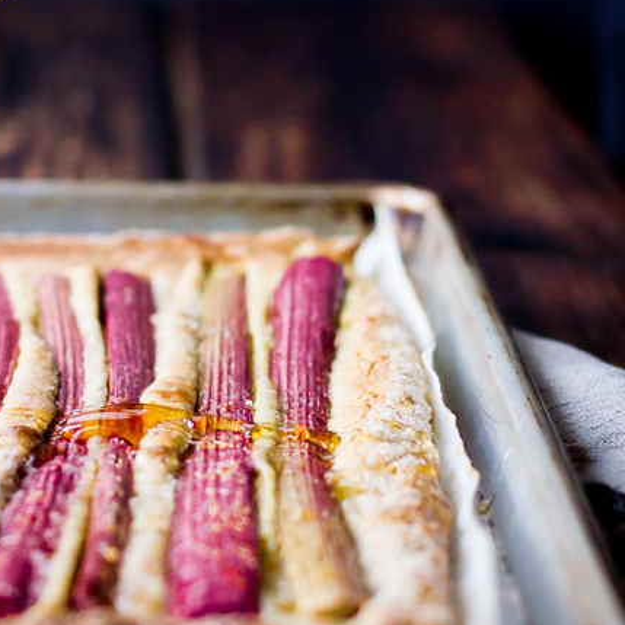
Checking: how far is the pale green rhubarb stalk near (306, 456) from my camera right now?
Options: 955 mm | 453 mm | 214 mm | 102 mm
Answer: 453 mm
